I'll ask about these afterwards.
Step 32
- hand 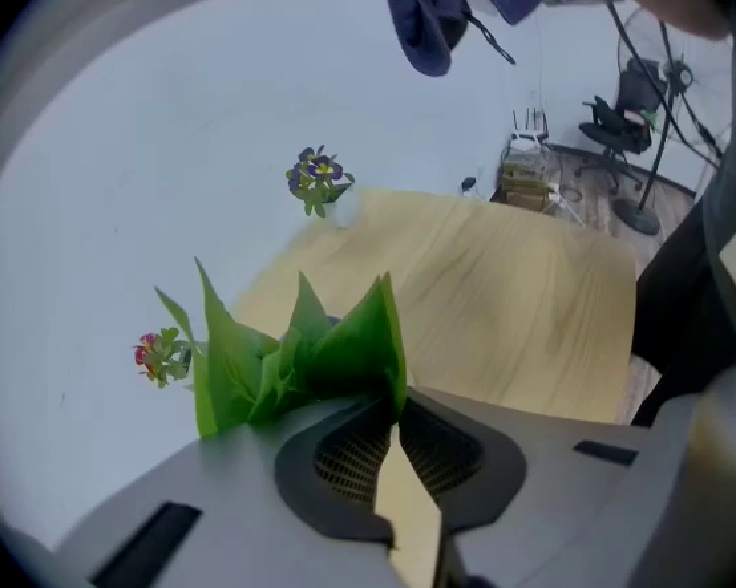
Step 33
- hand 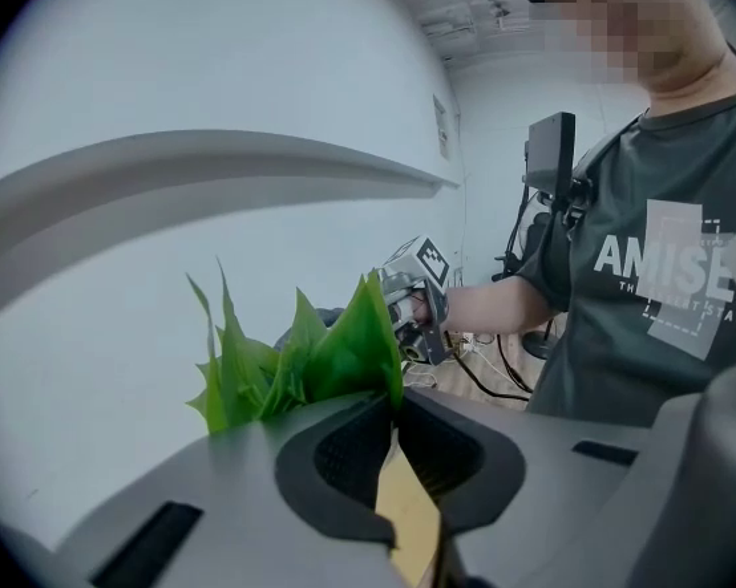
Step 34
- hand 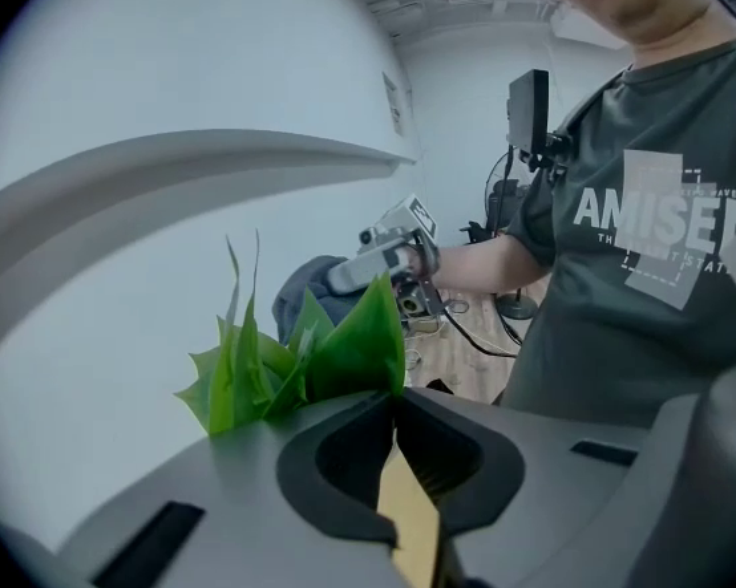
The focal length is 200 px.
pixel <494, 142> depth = 161.5 centimetres.
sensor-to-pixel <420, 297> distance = 22.7 centimetres.
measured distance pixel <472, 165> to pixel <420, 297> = 242.9 centimetres.
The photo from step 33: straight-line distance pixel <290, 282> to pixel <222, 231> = 26.5 centimetres.
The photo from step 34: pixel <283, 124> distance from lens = 46.1 centimetres.
